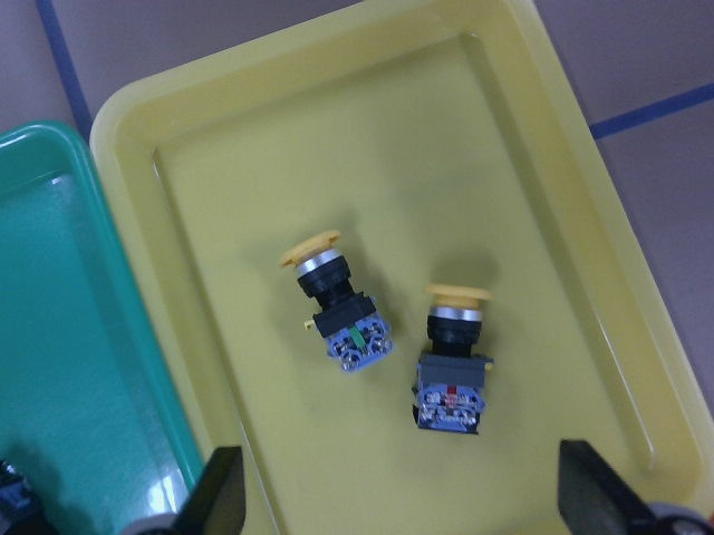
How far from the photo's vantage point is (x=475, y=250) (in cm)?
32.9

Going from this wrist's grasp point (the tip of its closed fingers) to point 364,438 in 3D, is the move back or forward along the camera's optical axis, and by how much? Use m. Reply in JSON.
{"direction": "forward", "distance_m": 0.157}

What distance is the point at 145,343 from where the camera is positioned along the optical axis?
0.27 metres

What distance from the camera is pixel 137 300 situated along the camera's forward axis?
10.78 inches

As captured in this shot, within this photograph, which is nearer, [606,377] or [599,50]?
[606,377]

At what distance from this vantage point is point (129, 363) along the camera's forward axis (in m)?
0.33

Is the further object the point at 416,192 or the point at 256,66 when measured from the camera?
the point at 416,192

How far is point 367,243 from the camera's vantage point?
1.079 feet

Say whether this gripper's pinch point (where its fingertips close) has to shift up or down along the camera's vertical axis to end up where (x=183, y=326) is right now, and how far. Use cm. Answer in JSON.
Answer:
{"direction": "up", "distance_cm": 2.5}

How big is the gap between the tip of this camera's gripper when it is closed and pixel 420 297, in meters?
0.17

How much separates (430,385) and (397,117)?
17.2cm

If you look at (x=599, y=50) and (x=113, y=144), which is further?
(x=599, y=50)

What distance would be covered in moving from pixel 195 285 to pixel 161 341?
55 millimetres

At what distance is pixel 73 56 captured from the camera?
0.34 meters

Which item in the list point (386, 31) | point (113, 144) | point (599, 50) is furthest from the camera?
point (599, 50)

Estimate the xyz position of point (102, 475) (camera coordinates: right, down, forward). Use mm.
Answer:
(-160, 130, 322)

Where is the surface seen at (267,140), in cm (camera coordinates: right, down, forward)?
(-6.0, -8.2, 33.7)

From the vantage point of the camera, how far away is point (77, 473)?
322 mm

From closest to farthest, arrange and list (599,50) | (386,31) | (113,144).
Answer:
(113,144), (386,31), (599,50)

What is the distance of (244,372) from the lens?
1.053 ft

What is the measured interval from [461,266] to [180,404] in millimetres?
182

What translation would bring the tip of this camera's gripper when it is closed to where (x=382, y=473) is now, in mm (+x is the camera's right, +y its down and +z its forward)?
(2, 67, 155)

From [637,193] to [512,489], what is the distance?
20.0 centimetres

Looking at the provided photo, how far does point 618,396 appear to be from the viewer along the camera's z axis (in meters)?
0.32

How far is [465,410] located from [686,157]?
0.22m

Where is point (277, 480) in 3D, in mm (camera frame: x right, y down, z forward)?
(-50, 131, 317)

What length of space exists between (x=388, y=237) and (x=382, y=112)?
0.08m
